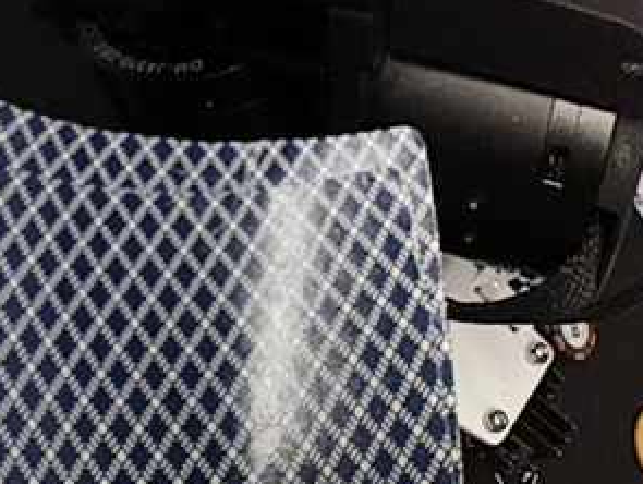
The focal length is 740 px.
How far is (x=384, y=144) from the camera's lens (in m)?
0.092

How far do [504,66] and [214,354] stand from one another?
0.246 ft

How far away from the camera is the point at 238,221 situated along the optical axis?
8.4cm

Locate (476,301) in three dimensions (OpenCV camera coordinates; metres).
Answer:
(0.035, 0.014, 0.165)

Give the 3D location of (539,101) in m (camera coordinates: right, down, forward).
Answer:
(0.039, -0.024, 0.125)

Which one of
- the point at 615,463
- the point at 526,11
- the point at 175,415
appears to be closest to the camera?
the point at 175,415

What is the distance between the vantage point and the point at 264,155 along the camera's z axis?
0.088m

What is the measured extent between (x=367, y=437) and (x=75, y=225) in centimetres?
3.9

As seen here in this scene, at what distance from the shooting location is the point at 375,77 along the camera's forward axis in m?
0.132

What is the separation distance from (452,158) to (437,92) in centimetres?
1.2

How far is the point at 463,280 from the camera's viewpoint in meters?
0.182

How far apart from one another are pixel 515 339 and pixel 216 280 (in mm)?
159

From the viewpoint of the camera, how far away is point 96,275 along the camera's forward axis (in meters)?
0.076

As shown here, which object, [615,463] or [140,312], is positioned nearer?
[140,312]

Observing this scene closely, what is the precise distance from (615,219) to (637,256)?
0.392 meters

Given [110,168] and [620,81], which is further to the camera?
[620,81]

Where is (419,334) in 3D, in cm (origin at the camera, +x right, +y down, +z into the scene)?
(1.1, 1.1, 8.5)

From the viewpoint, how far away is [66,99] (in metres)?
0.319

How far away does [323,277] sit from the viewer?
0.278 ft

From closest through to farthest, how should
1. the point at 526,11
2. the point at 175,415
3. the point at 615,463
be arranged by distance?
the point at 175,415, the point at 526,11, the point at 615,463

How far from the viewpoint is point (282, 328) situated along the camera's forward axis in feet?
0.265

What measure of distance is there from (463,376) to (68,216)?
0.523 feet

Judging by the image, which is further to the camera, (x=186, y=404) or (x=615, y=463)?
(x=615, y=463)
